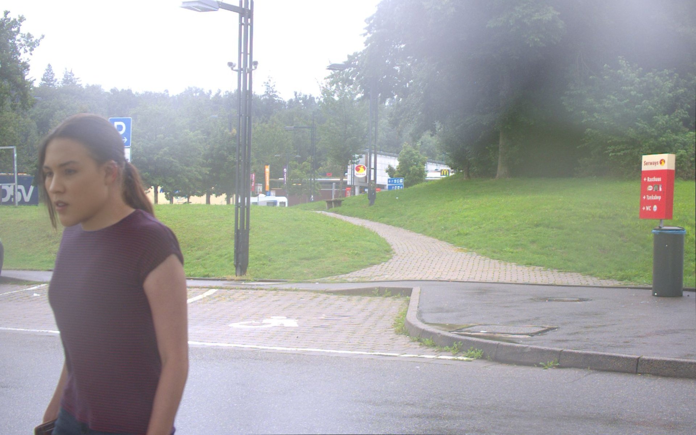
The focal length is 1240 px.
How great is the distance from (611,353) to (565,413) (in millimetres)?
2556

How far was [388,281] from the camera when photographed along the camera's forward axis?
2120cm

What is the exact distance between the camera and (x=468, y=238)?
29381mm

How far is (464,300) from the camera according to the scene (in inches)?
663

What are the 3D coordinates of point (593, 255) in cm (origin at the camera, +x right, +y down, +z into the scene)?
(523, 89, 2624)

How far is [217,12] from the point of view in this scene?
22.4 m

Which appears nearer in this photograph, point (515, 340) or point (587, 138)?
point (515, 340)

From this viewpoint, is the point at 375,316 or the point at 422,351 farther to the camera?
the point at 375,316

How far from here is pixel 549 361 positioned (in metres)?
11.4

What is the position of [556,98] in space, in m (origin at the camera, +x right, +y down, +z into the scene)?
(7.98, -4.30, 47.00)

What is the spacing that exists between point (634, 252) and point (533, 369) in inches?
645

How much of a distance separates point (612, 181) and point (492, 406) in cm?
3217

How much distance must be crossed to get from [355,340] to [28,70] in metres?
43.1

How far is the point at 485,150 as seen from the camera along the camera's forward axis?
165 ft

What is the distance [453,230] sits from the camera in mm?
31982

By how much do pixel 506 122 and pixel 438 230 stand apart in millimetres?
12280

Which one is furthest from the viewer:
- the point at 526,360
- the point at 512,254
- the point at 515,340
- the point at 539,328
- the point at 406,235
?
the point at 406,235

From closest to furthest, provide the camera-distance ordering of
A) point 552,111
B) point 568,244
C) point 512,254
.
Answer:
point 512,254, point 568,244, point 552,111

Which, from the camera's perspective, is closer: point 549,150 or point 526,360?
point 526,360

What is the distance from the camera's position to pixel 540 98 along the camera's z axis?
47089mm

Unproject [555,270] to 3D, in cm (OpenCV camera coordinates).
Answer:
(374, 101, 2212)

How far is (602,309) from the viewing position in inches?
610

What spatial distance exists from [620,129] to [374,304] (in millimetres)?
24932
